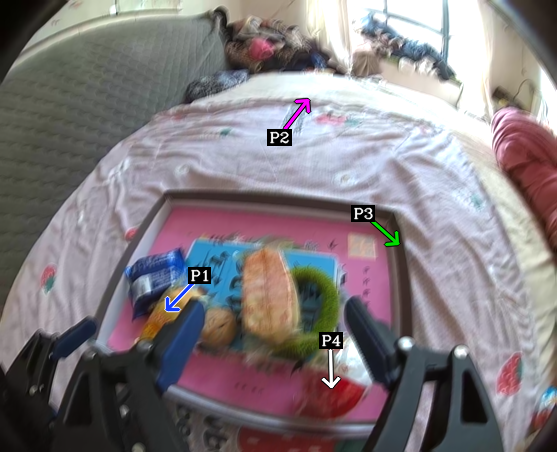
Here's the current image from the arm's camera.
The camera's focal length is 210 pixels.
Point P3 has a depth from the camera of 0.203 m.
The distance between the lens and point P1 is 0.160 m.
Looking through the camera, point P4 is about 0.108 m away.
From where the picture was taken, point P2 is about 0.520 m away.
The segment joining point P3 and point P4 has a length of 0.161 m.
